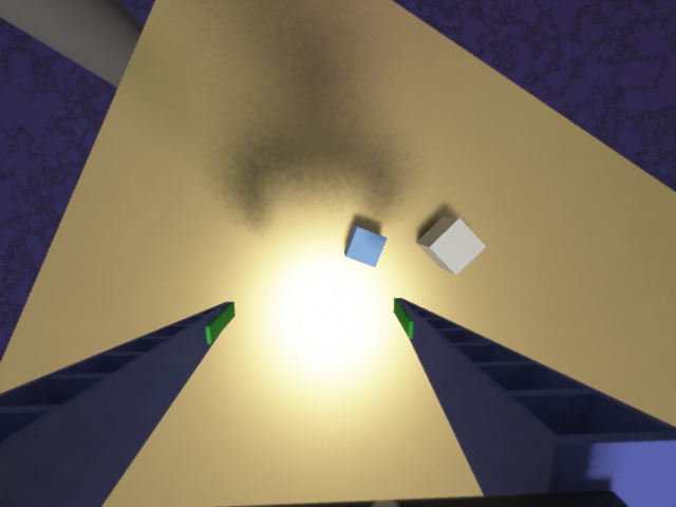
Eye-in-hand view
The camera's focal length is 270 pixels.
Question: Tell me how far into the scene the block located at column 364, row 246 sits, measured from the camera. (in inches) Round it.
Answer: 9 in.

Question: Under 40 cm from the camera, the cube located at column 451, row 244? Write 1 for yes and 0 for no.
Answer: 1

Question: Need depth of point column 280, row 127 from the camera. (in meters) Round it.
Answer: 0.23 m.

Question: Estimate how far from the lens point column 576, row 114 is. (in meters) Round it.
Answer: 1.01 m.

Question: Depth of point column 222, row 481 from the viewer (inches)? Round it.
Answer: 11 in.

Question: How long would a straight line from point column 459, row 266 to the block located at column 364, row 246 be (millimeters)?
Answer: 79 mm.

